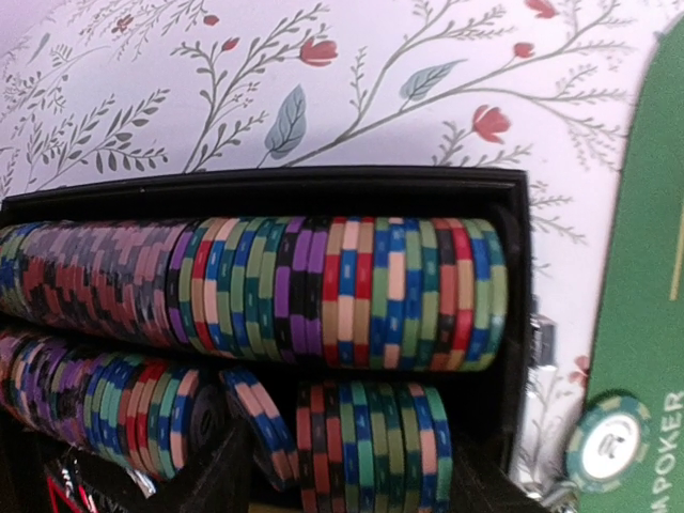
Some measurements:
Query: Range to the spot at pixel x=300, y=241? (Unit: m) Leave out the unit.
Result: 0.082
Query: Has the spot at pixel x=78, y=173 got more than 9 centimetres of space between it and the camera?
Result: Yes
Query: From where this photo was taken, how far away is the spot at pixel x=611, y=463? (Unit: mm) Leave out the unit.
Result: 93
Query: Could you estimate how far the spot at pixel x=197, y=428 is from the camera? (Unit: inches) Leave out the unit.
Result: 3.4
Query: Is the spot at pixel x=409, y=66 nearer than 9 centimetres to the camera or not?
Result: No
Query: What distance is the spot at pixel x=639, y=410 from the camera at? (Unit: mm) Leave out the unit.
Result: 96
